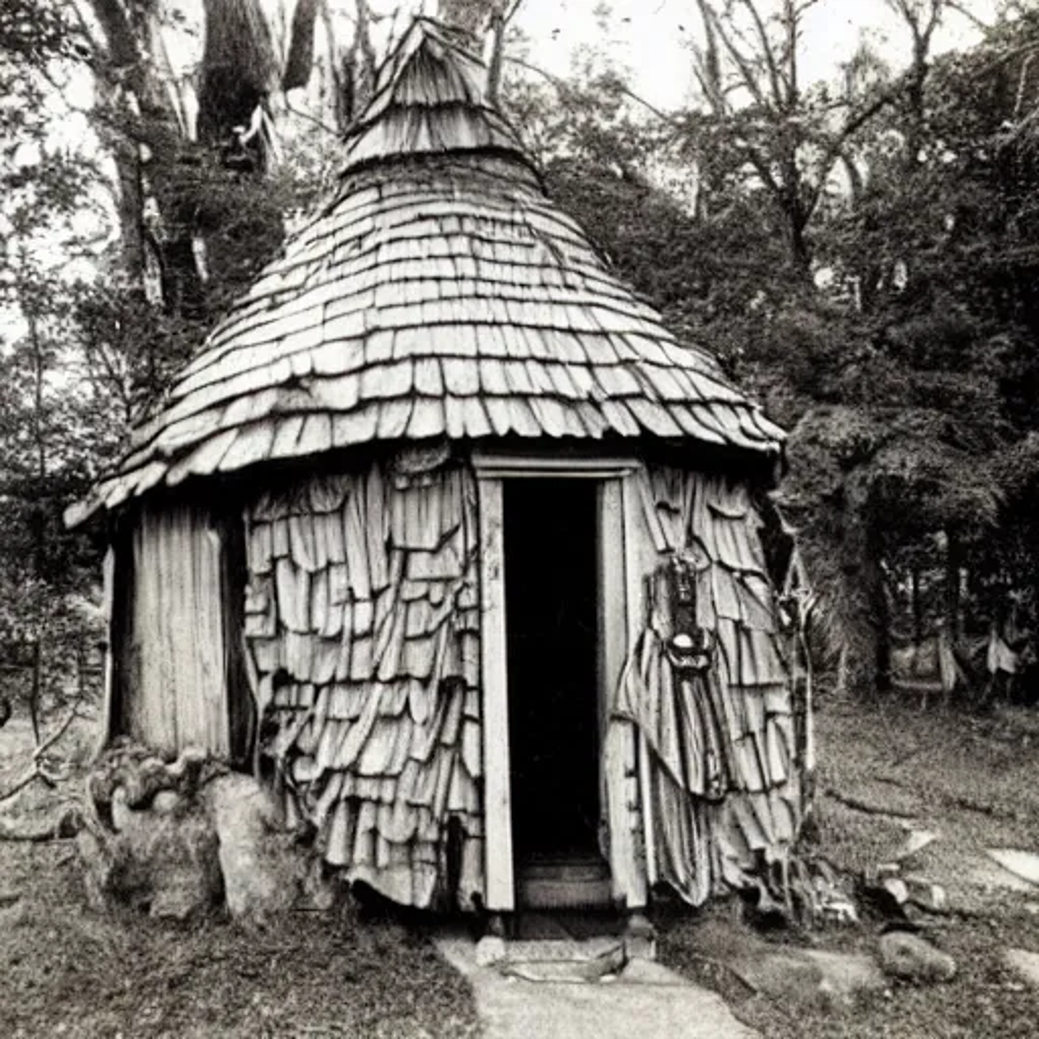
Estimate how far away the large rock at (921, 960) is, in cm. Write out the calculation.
Edge pixels: (876, 950), (957, 967)
Actual size ≈ 36.7 cm
Apparent size = √((957 − 876)² + (967 − 950)²) = 83 px
Focal length ≈ 930 px
Distance = focal length × actual size / apparent size = 930 × 36.7 / 83 = 411.2 cm
